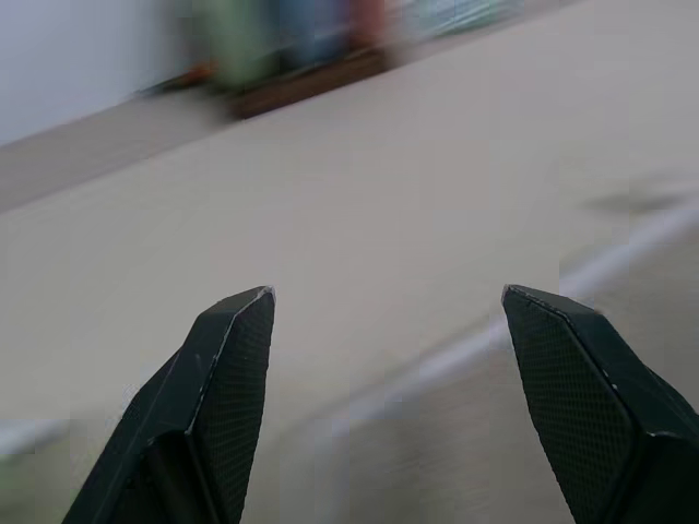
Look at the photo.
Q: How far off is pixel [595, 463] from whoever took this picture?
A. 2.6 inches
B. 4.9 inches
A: A
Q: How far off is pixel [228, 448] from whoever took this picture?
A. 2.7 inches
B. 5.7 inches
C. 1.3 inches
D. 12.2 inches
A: A
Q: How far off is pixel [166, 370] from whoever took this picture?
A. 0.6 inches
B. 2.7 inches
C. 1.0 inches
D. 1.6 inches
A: B
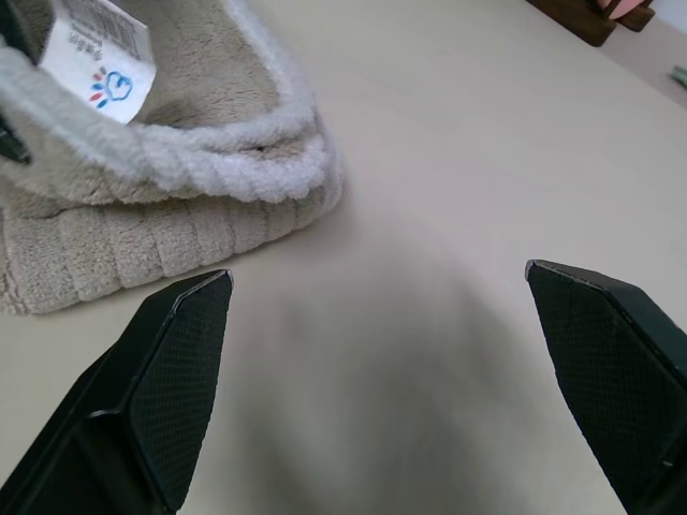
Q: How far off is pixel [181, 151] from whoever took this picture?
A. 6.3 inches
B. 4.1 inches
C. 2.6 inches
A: B
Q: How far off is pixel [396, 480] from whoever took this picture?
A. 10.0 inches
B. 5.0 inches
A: B
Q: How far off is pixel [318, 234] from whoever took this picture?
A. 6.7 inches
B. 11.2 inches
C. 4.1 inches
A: A
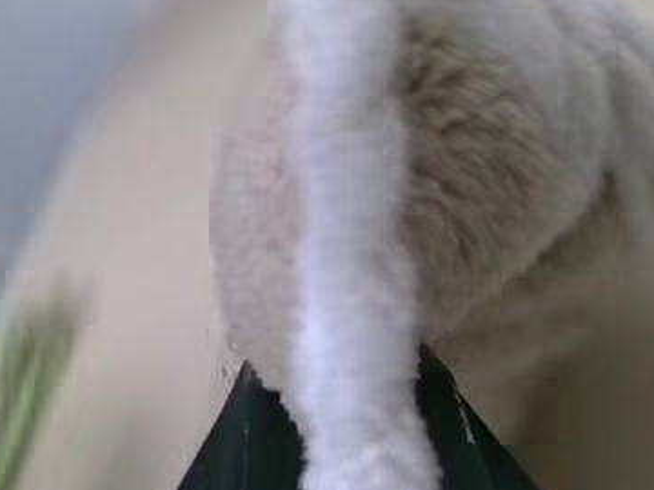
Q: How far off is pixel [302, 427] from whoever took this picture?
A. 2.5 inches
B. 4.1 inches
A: A
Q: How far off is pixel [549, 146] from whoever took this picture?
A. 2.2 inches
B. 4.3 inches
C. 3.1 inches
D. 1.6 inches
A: C
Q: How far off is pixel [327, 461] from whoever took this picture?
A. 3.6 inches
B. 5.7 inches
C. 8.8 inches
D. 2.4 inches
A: D
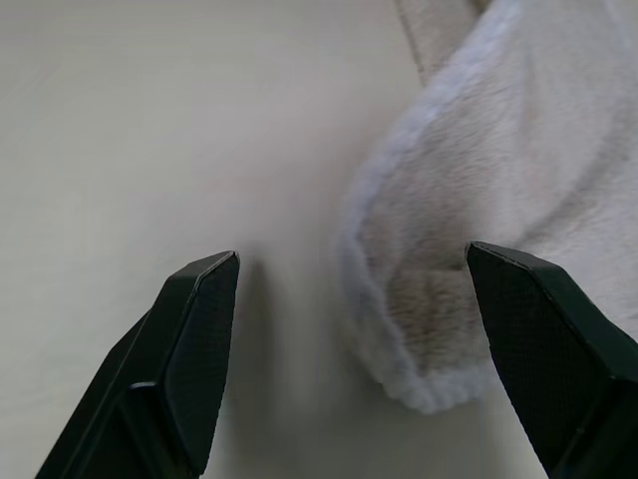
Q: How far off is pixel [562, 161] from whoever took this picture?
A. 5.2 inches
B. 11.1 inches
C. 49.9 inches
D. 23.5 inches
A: A
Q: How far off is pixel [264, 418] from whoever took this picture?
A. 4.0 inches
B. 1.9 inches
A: A
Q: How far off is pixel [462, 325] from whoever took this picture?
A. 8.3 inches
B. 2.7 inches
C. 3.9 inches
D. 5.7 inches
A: C
